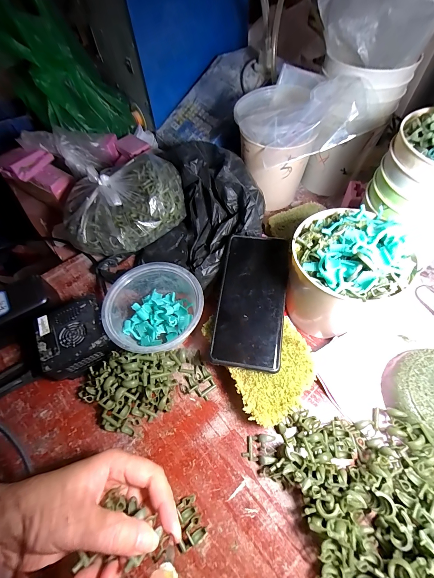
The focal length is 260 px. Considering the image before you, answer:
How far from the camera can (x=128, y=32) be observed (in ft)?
1.986

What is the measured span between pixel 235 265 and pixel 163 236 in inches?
5.33

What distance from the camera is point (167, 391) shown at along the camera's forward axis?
290mm

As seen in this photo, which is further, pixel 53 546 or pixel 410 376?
pixel 410 376

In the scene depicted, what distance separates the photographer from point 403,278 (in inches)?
8.85

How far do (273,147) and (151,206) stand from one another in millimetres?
183

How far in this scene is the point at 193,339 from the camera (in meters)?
0.341

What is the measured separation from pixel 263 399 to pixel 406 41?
41.2 centimetres

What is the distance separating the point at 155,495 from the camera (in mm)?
211

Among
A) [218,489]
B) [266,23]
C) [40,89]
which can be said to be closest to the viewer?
[218,489]

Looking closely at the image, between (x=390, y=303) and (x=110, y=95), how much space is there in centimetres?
66.7

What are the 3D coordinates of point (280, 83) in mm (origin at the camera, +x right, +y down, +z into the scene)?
(93, -304, 380)

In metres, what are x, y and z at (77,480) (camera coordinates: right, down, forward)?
(-0.110, 0.150, 0.202)

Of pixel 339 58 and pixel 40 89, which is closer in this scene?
pixel 339 58

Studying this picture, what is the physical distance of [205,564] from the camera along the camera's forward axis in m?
0.228

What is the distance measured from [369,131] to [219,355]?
373 millimetres

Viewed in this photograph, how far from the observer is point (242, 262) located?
0.320m

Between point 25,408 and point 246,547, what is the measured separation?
27.7cm

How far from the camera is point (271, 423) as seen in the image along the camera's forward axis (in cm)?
25.9

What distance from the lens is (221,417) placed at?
0.289 metres

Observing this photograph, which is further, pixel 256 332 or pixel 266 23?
pixel 266 23

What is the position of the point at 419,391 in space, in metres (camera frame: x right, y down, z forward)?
(0.207, 0.105, 0.262)

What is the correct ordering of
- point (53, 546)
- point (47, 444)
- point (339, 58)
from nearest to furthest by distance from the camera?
point (53, 546) < point (47, 444) < point (339, 58)
